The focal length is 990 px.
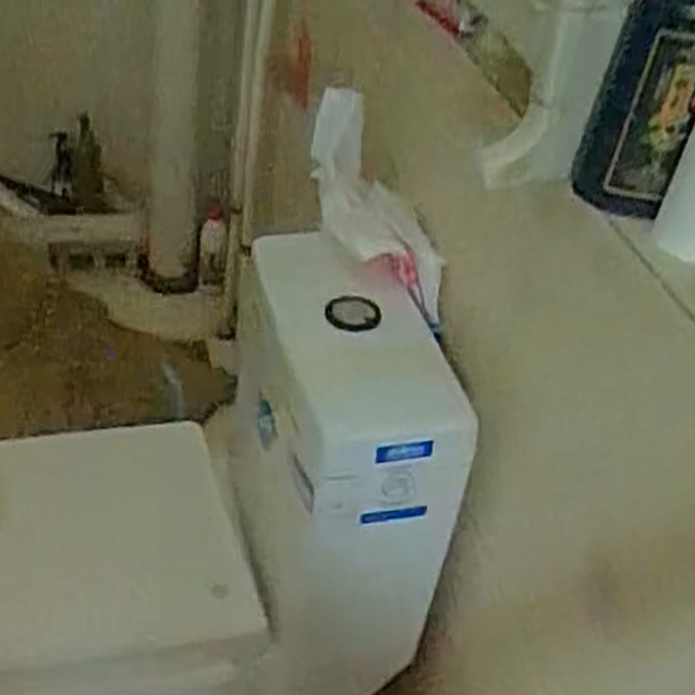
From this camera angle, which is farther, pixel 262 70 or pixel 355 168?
pixel 262 70

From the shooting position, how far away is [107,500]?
3.642 ft

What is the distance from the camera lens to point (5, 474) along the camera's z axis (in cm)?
110.7

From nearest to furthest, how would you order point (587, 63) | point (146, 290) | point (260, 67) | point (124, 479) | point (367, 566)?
point (587, 63)
point (367, 566)
point (124, 479)
point (260, 67)
point (146, 290)

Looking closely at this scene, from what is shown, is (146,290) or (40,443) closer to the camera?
(40,443)

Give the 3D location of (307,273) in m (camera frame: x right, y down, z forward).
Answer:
(-0.047, -0.082, 1.112)

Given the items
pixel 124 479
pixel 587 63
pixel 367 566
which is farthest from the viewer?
pixel 124 479

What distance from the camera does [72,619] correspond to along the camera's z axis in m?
1.005

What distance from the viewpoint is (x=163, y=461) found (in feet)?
3.746

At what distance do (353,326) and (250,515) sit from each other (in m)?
0.218

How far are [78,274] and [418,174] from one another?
1.200m

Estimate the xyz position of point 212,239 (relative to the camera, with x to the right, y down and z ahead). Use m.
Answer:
(-0.269, -0.213, 1.951)

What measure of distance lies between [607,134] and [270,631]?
1.905 feet

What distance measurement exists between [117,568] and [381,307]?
0.406m

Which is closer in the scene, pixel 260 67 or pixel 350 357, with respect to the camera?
pixel 350 357

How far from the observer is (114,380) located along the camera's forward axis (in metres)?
1.752

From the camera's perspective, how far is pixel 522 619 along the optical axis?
104.2 cm

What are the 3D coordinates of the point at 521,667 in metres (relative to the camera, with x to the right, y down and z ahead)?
(0.182, 0.341, 1.065)

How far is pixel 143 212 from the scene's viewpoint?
1.947 metres

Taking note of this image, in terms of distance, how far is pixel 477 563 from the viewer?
1071 mm

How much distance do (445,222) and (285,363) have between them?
0.252 meters

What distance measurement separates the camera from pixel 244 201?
5.924 feet

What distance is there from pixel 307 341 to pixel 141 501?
276 millimetres
